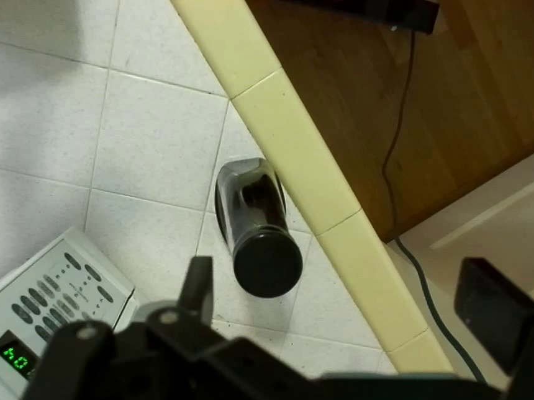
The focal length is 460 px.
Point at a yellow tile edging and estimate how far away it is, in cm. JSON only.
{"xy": [310, 164], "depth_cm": 42.9}
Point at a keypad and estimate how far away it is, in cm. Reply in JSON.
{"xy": [59, 303], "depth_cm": 30.7}
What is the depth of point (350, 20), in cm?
120.0
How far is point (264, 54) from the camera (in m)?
0.403
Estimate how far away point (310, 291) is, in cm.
46.5
